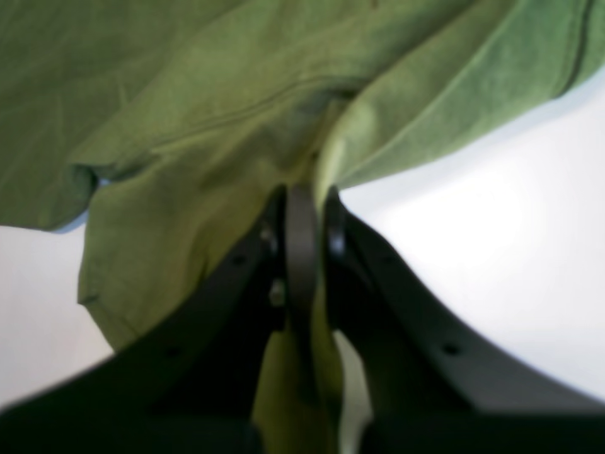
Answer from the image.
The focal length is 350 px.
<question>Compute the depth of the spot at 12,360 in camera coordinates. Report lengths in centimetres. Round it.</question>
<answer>I'd estimate 24 cm.</answer>
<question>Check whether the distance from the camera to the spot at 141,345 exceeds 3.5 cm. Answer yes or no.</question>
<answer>yes</answer>
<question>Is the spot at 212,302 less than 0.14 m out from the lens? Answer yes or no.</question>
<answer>yes</answer>
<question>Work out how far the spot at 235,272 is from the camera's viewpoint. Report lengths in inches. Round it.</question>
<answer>Maybe 3 in.</answer>
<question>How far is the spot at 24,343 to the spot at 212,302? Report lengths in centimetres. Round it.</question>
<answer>Straight line: 25 cm.</answer>
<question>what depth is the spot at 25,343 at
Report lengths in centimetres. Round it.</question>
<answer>That's 24 cm.</answer>
